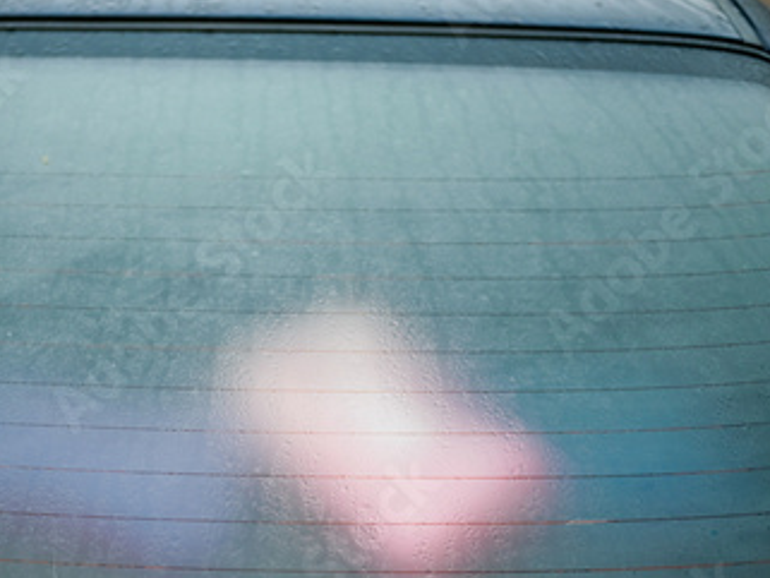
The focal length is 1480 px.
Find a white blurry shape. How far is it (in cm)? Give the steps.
Pixel: (387, 440)
Edges: (245, 344), (509, 526)
Size in pixels = √((509 − 245)² + (526 − 344)²) = 321 px
True size ≈ 30.0 cm
Distance from the camera = focal length × true size ÷ size in pixels = 1480 × 30.0 ÷ 321 = 138.3 cm
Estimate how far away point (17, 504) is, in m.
1.351
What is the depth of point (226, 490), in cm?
135.1
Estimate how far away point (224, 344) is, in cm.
145.8
